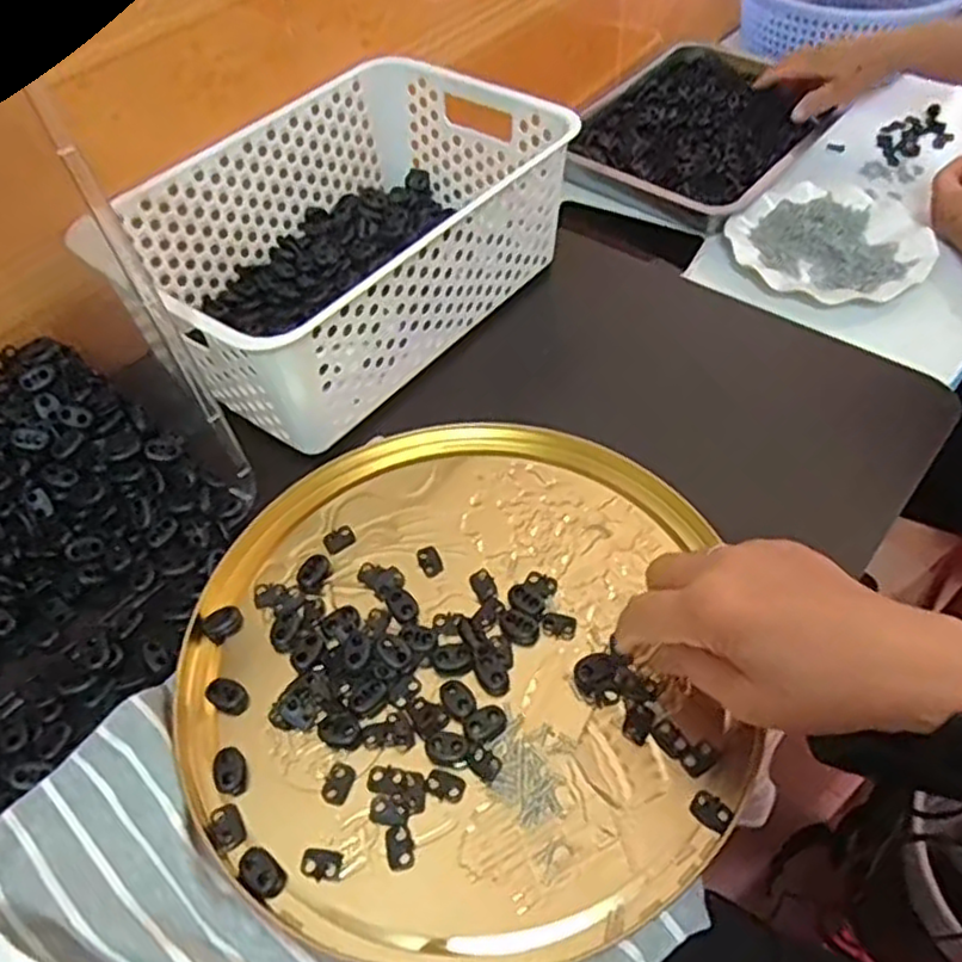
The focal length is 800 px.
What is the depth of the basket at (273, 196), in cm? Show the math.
Edges: (182, 338), (581, 122)
True size ≈ 32.5 cm
Size in the image = sqrt((581 - 182)^2 + (338 - 122)^2) = 454 px
Depth = focal length * true size / size in the image = 800 * 32.5 / 454 = 57.3 cm
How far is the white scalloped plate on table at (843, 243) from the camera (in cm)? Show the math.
Edges: (728, 220), (929, 272)
True size ≈ 20.0 cm
Size in the image = sqrt((929 - 728)^2 + (272 - 220)^2) = 208 px
Depth = focal length * true size / size in the image = 800 * 20.0 / 208 = 76.9 cm
